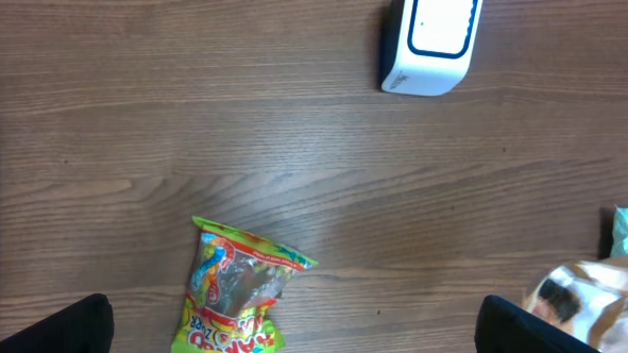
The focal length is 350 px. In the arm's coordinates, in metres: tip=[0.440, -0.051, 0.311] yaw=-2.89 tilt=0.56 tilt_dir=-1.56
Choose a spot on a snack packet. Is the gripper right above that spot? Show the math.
Snack packet: at (247, 266)
Where the gripper would land: (249, 244)
Error right in the image ≈ -0.003 m
Error up in the image ≈ -0.023 m
Image right, in the arm's axes = (cos(yaw), sin(yaw)) = (cos(-2.89), sin(-2.89)) = (-0.969, -0.249)
Image up, in the arm's axes = (-sin(yaw), cos(yaw)) = (0.249, -0.969)
Move = error right × image right + error up × image up = -0.003 × (-0.969, -0.249) + (-0.023) × (0.249, -0.969) = (-0.003, 0.023) m
New position = tip + move = (0.440, -0.051) + (-0.003, 0.023) = (0.437, -0.028) m
Length of the move = √((-0.003)² + 0.023²) = 0.023 m
Lined up (within 0.02 m)? 0.023 ≥ 0.02, so no
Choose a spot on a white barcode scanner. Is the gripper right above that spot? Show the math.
White barcode scanner: at (430, 32)
Where the gripper would land: (249, 244)
Error right in the image ≈ 0.190 m
Error up in the image ≈ 0.234 m
Image right, in the arm's axes = (cos(yaw), sin(yaw)) = (cos(-2.89), sin(-2.89)) = (-0.969, -0.249)
Image up, in the arm's axes = (-sin(yaw), cos(yaw)) = (0.249, -0.969)
Move = error right × image right + error up × image up = 0.190 × (-0.969, -0.249) + 0.234 × (0.249, -0.969) = (-0.126, -0.274) m
New position = tip + move = (0.440, -0.051) + (-0.126, -0.274) = (0.314, -0.325) m
Length of the move = √((-0.126)² + (-0.274)²) = 0.302 m
Lined up (within 0.02 m)? 0.302 ≥ 0.02, so no
